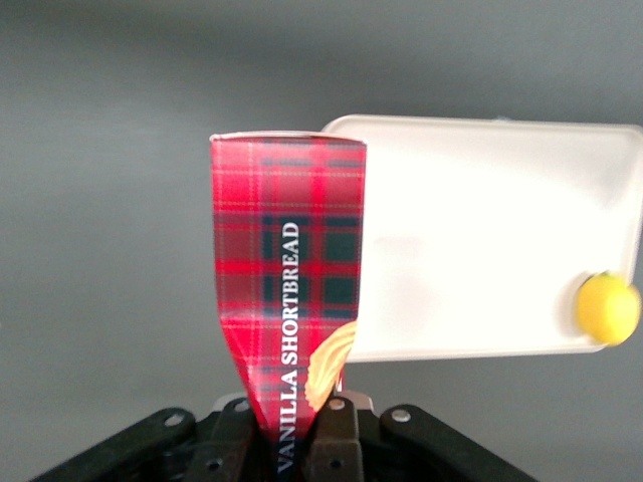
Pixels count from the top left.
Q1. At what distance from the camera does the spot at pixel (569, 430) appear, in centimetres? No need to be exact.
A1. 51 centimetres

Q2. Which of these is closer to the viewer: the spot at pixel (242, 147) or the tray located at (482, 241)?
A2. the spot at pixel (242, 147)

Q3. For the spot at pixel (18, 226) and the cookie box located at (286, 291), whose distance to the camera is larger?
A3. the spot at pixel (18, 226)

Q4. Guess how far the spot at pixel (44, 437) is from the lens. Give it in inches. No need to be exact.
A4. 17 inches

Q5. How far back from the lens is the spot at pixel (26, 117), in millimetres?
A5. 367 millimetres

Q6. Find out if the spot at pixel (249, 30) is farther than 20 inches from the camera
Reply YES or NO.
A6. NO

